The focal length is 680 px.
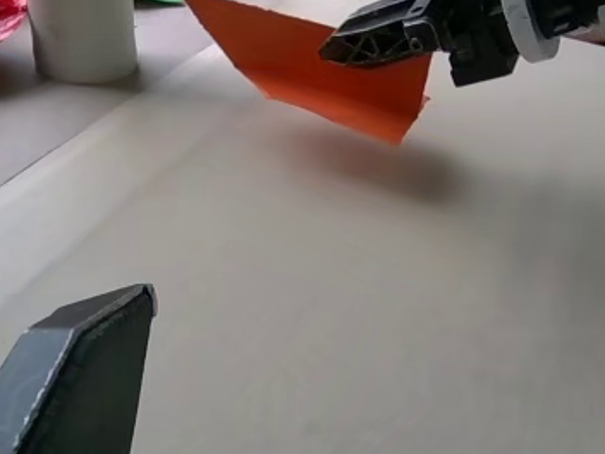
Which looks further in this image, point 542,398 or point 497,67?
point 497,67

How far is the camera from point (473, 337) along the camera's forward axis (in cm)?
27.4

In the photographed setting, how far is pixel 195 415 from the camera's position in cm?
23.1

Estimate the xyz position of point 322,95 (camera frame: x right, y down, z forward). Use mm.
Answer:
(12, -75, 396)

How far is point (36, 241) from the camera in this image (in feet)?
0.99

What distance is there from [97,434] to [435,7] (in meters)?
0.29

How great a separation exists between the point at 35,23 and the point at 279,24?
14.9cm

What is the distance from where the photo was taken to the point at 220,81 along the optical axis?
45.6cm

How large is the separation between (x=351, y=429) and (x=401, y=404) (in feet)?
0.07

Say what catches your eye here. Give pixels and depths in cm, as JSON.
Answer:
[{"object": "paper airplane", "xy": [308, 55], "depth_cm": 38.5}]

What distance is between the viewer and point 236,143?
389mm

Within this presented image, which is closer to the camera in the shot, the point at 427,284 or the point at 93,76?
the point at 427,284

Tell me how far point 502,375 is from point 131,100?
28.3 cm

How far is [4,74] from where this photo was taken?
0.44 m

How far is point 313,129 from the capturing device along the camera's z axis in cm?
41.0

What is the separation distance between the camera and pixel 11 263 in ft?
0.95

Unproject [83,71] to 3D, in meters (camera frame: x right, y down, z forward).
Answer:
(-0.133, -0.094, 0.423)

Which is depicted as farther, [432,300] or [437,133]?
[437,133]
